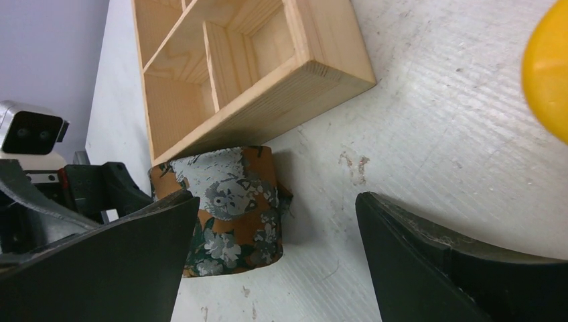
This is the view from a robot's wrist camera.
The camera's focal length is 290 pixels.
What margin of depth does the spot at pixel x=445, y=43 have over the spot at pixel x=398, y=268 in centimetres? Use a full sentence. The depth offset of the spot at pixel x=445, y=43 relative to the spot at pixel x=398, y=268 is 3 cm.
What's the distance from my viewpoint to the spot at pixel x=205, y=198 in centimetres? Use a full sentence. The z-distance from the camera to the spot at pixel x=205, y=198 is 16 cm.
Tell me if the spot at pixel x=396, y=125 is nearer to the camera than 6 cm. no
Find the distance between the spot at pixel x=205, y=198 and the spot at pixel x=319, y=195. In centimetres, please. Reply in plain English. Straight-line distance, the spot at pixel x=205, y=198 to the spot at pixel x=319, y=195: 7 cm.
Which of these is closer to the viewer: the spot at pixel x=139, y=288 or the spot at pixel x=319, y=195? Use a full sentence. Of the spot at pixel x=319, y=195 and the spot at pixel x=139, y=288, the one nearer the lens is the spot at pixel x=139, y=288.
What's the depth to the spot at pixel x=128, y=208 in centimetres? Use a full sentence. Measured from the camera, the spot at pixel x=128, y=208 is 29 cm away.
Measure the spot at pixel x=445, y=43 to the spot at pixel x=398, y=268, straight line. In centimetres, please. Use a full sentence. The direct distance between the spot at pixel x=445, y=43 and the spot at pixel x=398, y=268 works out to 10 cm.
